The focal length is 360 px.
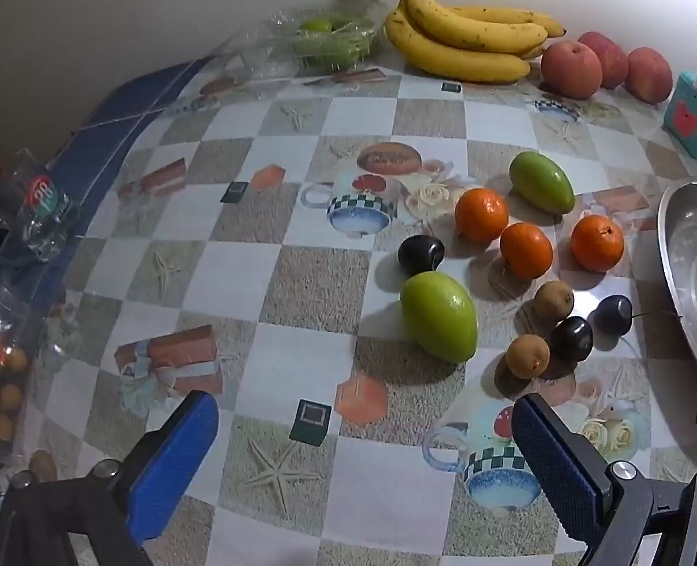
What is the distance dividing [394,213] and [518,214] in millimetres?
93

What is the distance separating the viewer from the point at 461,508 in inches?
6.01

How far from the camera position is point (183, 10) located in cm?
40.6

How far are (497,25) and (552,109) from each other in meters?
0.11

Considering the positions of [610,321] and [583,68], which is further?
[583,68]

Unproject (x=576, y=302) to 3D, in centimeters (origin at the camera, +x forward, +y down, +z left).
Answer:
(19.8, 1.3, -14.9)

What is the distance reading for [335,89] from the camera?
34.2cm

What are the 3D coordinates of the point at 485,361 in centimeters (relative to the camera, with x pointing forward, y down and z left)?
(19.1, 4.6, -8.0)

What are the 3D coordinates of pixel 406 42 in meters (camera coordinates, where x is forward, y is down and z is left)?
(0.321, -0.265, -0.061)

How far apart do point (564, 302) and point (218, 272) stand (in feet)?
0.76

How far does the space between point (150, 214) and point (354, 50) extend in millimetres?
280

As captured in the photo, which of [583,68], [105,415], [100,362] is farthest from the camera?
[583,68]

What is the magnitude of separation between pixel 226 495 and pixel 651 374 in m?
0.28

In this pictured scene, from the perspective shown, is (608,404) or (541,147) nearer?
(608,404)

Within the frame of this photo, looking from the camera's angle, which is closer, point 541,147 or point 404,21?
point 541,147

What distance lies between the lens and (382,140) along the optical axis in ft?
0.95

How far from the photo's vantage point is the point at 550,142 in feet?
0.88

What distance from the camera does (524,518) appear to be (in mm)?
143

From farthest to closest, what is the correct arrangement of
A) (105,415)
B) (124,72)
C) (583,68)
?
(124,72) → (583,68) → (105,415)

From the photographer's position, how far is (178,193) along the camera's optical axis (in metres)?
0.30

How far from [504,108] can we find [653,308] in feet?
0.76

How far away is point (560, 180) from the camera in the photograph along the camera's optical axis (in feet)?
0.69

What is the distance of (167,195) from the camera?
0.997ft
